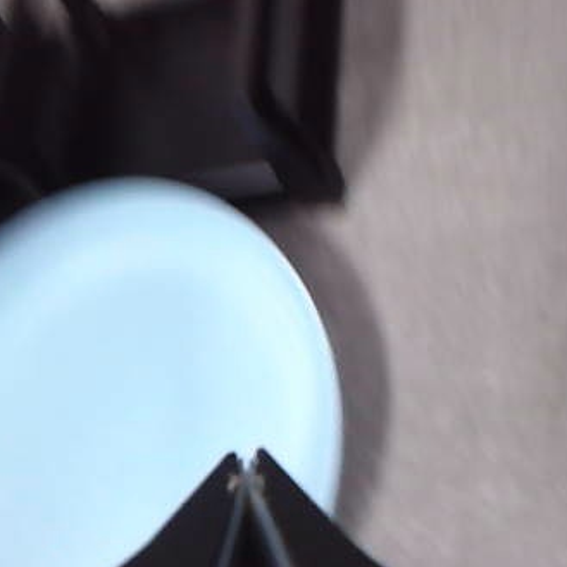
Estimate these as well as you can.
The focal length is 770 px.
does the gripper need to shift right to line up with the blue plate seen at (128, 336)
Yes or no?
No.
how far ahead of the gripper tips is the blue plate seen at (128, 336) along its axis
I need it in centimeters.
19
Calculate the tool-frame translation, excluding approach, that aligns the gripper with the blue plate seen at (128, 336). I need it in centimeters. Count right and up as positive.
-5, -5
